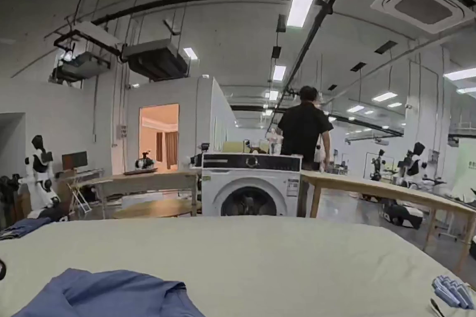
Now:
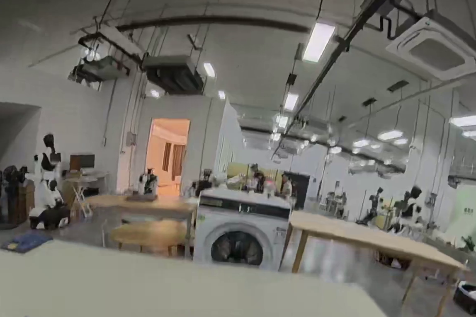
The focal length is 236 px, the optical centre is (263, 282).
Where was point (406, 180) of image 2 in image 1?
[405, 142]
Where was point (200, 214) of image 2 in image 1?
[205, 175]
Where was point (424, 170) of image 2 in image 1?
[423, 130]
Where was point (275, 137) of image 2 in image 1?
[267, 114]
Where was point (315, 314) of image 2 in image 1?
[351, 248]
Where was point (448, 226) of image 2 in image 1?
[455, 181]
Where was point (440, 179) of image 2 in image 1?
[440, 137]
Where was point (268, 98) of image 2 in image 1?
[254, 75]
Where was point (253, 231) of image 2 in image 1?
[263, 186]
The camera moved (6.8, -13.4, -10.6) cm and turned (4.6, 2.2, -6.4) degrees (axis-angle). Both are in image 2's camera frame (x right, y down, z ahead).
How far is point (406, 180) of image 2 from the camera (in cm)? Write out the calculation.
Match in image 1: (405, 142)
Lens distortion: too large to triangulate
Depth by eye ~ 549.3 cm
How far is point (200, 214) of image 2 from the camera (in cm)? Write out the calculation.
Match in image 1: (205, 175)
Lens distortion: too large to triangulate
Depth by eye ~ 140.4 cm
